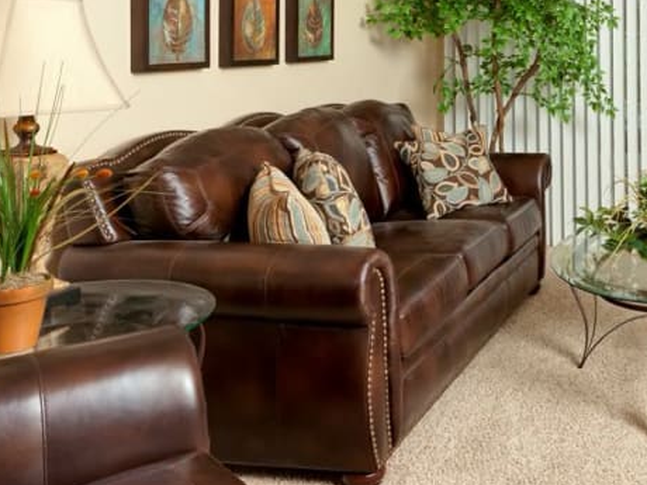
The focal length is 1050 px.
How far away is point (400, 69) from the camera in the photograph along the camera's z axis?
6.07 metres

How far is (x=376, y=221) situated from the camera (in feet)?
15.0

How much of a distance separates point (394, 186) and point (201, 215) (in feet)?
5.46

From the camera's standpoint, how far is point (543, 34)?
5.53 m

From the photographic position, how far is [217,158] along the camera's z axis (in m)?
3.37

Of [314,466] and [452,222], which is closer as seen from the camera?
[314,466]

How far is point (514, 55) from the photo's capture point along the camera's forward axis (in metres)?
6.02

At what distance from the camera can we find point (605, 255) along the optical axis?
3.62 m

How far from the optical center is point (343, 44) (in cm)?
532

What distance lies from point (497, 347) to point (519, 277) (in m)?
0.41

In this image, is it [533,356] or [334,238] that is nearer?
[334,238]

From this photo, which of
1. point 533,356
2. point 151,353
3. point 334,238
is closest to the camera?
point 151,353

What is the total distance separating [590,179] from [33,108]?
462 cm

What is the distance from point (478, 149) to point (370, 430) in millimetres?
2245

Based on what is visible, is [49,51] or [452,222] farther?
[452,222]

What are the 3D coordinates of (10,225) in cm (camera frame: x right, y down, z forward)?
(-66, -4, 223)

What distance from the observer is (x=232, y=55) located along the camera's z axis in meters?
4.20

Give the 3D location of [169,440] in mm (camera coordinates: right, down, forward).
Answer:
(-274, 353, 1883)

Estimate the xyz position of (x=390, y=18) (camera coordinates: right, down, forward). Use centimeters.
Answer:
(36, -119, 555)

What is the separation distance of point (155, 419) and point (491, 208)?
9.62 feet

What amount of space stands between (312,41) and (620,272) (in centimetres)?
205

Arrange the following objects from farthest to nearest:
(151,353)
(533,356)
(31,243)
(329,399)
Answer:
(533,356) > (329,399) > (31,243) > (151,353)

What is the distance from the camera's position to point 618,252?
11.8 feet
